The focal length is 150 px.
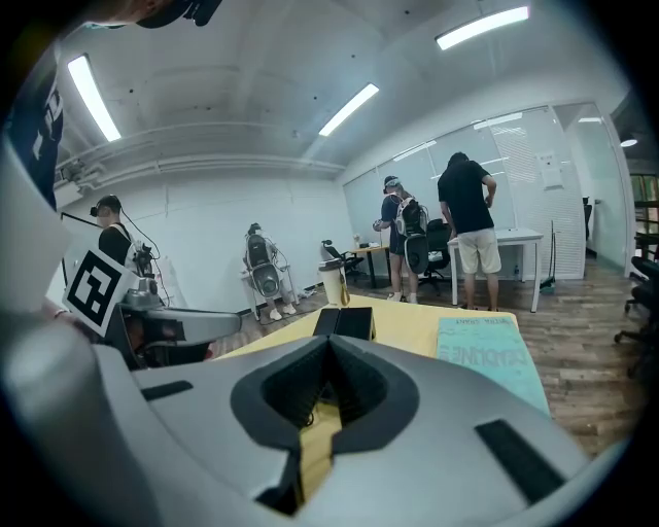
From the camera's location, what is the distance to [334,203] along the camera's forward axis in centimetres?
380.1

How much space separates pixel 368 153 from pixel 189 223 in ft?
12.45

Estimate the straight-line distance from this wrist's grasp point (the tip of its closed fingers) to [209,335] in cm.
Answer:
10.5

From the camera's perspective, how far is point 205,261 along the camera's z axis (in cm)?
228.3

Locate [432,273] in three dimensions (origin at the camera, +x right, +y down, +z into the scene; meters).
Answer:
(1.619, 0.198, 2.149)

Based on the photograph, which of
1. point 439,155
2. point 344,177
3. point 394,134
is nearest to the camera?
point 439,155

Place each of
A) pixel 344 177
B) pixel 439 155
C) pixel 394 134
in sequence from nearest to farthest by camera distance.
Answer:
1. pixel 439 155
2. pixel 394 134
3. pixel 344 177

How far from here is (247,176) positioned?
2.70 metres

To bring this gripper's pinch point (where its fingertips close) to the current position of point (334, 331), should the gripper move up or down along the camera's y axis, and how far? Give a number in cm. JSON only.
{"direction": "down", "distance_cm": 9.1}

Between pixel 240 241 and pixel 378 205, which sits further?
pixel 378 205

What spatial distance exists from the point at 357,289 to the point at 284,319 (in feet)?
4.66

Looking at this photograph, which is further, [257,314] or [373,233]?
[373,233]

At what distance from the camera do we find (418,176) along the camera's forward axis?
92.19 inches

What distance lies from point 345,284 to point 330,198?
143.00 inches

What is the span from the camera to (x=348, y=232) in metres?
3.99

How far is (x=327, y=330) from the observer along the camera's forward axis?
0.30 meters

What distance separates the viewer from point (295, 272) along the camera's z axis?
3.22 m

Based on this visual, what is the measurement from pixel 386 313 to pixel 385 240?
2.95 m

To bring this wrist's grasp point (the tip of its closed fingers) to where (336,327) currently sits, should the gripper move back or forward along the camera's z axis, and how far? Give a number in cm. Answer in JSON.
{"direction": "forward", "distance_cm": 19.9}

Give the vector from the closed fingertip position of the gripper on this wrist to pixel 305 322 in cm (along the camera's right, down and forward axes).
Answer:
(-7.4, 16.5, 41.4)

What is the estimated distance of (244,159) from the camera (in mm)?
2276

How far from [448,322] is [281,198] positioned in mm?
3409

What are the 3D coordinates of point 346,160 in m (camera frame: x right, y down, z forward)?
(0.449, -2.503, 3.475)

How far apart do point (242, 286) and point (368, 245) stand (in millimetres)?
2465

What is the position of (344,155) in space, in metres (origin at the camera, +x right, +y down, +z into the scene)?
(0.384, -2.514, 3.324)

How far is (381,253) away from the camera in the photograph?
316.2 centimetres
